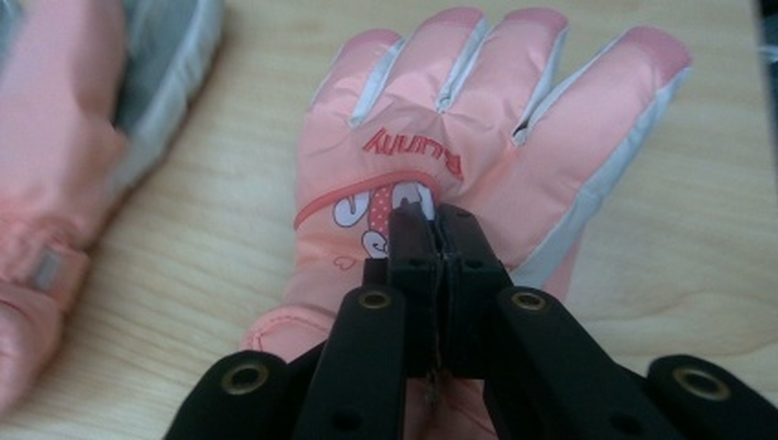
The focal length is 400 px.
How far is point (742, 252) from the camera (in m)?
0.162
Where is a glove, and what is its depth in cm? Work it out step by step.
Position in the image: (441, 123)
Edge pixels: (299, 147), (582, 225)
Span in the image = sqrt((582 - 299)**2 + (225 - 147)**2) = 294 px
Actual span ~ 10.3 cm
Depth = focal length * actual span / span in the image = 400 * 10.3 / 294 = 14.0 cm
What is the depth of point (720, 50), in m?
0.205
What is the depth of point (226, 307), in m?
0.152
